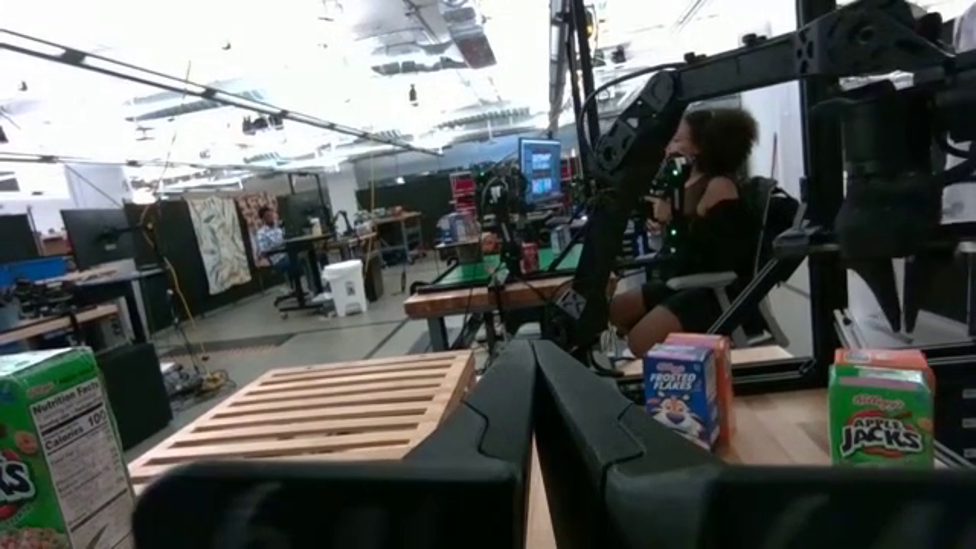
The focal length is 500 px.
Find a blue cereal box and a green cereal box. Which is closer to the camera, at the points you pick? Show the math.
Blue cereal box: pixel (679, 365), depth ≈ 57.3 cm
Green cereal box: pixel (66, 493), depth ≈ 24.2 cm
Compare the depths: 24.2 < 57.3
Closer: green cereal box
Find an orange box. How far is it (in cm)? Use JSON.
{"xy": [699, 340], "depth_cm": 59.9}
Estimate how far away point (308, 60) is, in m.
4.857
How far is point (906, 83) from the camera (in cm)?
40.1
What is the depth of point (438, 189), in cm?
557.6
